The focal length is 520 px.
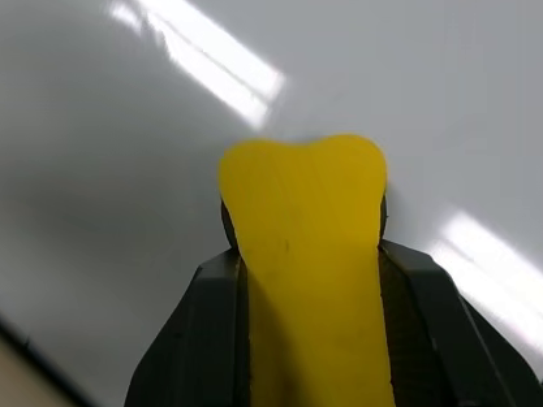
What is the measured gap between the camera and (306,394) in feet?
0.280

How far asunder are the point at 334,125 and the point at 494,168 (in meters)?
0.040

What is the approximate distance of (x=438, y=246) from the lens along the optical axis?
12.3 centimetres

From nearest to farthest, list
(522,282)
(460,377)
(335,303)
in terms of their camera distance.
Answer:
(460,377)
(335,303)
(522,282)

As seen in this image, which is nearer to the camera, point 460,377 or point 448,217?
point 460,377

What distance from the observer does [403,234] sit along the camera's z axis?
0.409 ft

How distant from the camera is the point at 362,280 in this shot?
9.2cm

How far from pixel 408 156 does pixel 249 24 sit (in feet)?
0.174

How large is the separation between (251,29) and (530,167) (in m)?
0.076

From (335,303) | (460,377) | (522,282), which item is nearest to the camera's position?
(460,377)

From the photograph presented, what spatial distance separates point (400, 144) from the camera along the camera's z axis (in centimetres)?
12.7

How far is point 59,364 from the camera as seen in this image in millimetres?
123

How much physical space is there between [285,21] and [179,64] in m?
0.030

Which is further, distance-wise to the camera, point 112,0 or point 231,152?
point 112,0

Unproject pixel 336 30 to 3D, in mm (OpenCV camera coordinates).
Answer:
(16, -44, 131)

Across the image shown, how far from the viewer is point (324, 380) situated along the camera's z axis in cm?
8.6

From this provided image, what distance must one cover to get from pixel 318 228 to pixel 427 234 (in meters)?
0.040

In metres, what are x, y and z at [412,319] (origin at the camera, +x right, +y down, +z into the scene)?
(0.021, 0.017, 0.075)

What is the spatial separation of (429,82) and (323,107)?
0.026 meters

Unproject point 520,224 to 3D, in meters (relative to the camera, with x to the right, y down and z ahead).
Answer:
(0.058, 0.005, 0.121)

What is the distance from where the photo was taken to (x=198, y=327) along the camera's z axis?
7.1 centimetres

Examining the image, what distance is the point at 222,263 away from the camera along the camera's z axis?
0.091 metres

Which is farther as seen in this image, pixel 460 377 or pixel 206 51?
pixel 206 51
